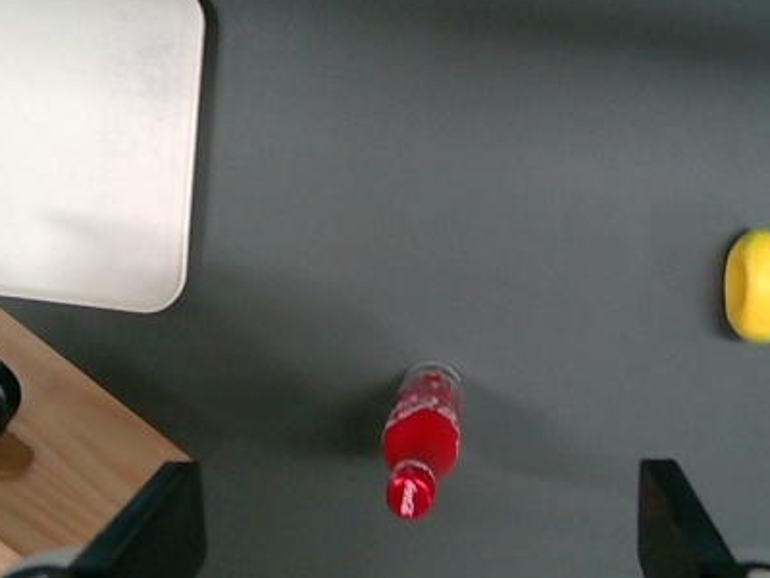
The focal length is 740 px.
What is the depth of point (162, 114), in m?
0.599
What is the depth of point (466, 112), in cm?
59.2
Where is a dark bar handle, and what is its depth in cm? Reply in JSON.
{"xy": [2, 388], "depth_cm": 34.0}
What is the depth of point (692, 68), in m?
0.584
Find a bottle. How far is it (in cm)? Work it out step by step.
Position in the image: (422, 426)
Edge pixels: (383, 439), (458, 443)
Size in pixels = sqrt((458 - 383)**2 + (443 - 439)**2) = 75 px
Real size ~ 5.0 cm
Distance from the camera = focal length * real size / size in pixels = 740 * 5.0 / 75 = 49.3 cm
